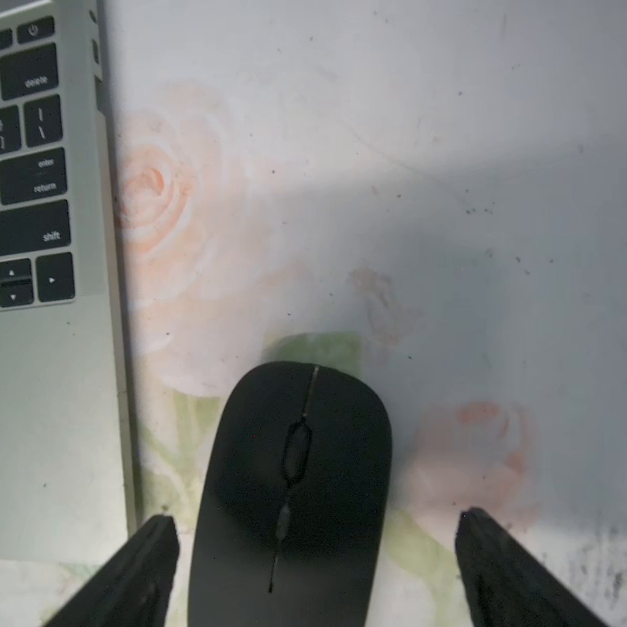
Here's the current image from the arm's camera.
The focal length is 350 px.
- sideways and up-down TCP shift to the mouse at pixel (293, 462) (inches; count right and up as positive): (-0.2, +0.2)
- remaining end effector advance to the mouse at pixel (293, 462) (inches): 0.6
